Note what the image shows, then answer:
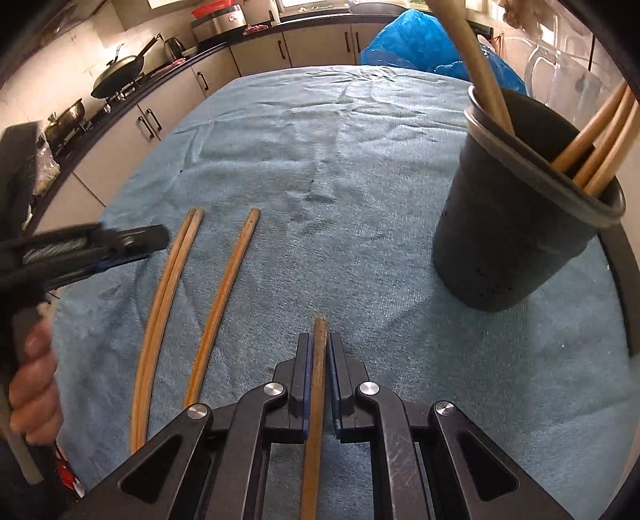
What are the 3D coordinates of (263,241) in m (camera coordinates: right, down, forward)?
(-0.036, -0.024, 0.166)

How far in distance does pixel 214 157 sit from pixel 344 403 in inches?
10.43

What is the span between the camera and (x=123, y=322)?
0.157 meters

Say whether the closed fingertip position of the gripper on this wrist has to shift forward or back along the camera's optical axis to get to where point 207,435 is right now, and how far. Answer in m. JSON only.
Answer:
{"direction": "back", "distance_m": 0.071}

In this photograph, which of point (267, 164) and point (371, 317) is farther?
point (267, 164)

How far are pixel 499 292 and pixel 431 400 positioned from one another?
65 mm

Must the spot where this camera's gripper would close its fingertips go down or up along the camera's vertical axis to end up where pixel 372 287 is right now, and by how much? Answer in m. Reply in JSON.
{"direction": "up", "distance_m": 0.030}

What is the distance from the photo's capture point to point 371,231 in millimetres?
156

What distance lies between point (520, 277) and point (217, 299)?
0.548ft

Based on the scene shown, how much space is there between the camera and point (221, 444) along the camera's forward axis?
6.2cm

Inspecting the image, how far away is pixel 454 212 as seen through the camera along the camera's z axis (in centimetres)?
10.1

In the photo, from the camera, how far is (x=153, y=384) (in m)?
0.131

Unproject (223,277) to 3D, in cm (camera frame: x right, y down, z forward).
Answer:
(-6.1, 0.0, 15.4)

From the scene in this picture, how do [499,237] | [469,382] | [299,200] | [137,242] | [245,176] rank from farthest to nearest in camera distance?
[245,176] > [299,200] > [137,242] > [469,382] > [499,237]

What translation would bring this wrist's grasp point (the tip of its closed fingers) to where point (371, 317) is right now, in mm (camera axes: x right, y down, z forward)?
(29, -14, 2)

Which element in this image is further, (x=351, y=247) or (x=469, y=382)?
(x=351, y=247)

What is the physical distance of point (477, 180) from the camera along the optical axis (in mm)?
72

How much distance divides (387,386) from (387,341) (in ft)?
0.080

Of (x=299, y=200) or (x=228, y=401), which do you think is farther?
(x=299, y=200)

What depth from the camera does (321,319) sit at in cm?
13.1

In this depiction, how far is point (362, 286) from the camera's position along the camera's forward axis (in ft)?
0.461

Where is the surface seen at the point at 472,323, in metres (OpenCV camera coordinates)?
(0.090, 0.026, 0.118)

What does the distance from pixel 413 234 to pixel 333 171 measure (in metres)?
0.084

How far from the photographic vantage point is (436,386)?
10.8cm

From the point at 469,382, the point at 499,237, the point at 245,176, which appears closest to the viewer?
the point at 499,237

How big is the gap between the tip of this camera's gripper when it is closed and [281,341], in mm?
21

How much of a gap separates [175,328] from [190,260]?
2.12 inches
